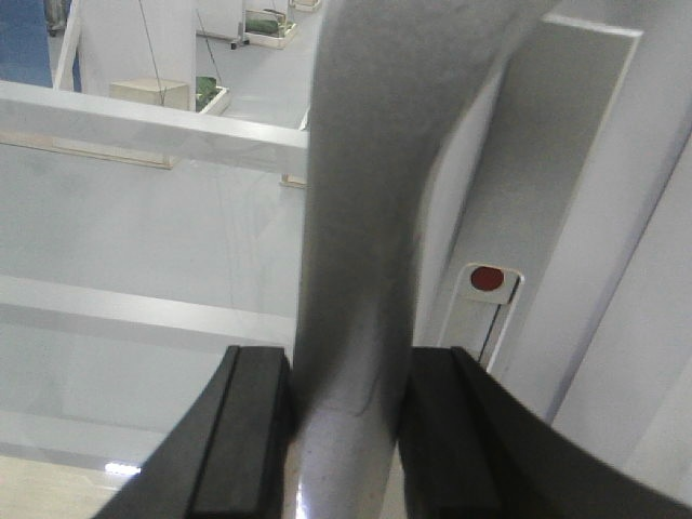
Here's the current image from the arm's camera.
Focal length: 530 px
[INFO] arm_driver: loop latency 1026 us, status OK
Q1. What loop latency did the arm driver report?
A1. 1026 us

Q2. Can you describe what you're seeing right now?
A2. A large, smooth grey curved object rises between two black gripper fingers, in front of white horizontal rails and a pale panel with a round red spot on a small fitting, with some white boxes and greenery in the background.

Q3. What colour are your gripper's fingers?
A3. Your gripper's fingers are black.

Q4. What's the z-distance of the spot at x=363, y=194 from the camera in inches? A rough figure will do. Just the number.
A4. 3

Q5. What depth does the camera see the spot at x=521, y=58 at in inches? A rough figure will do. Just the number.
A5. 7

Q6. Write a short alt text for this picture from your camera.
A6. Black gripper fingers on either side of a smooth, curved grey object, with white rails and panels behind it.

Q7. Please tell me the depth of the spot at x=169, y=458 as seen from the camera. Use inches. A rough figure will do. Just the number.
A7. 3

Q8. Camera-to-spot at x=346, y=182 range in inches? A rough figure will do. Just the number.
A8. 3

